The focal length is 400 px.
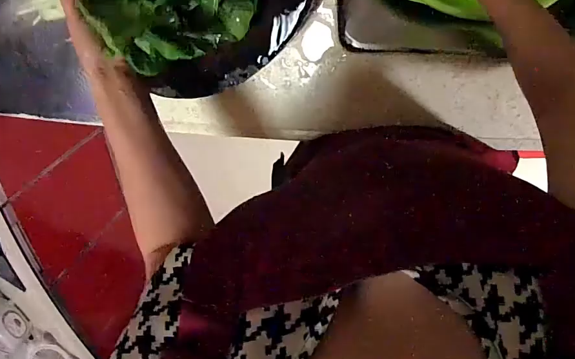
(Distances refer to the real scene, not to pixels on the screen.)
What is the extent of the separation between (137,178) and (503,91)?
412mm

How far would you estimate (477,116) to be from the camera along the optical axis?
416 millimetres

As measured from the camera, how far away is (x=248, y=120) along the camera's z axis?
1.690ft

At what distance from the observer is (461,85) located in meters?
0.410

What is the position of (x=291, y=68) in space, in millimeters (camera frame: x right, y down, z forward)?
(3, -131, 457)

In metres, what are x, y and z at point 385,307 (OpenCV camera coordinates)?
(0.049, 0.069, 0.195)

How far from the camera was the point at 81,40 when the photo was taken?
0.341 m

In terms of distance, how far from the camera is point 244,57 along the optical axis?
1.369 feet

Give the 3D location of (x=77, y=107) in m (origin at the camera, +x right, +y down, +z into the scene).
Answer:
(-0.370, -0.107, 0.612)

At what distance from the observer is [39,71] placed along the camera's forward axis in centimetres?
58.6

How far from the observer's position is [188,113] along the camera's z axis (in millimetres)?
536

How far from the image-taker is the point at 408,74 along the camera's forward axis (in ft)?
1.388

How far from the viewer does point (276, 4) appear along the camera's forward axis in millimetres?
381
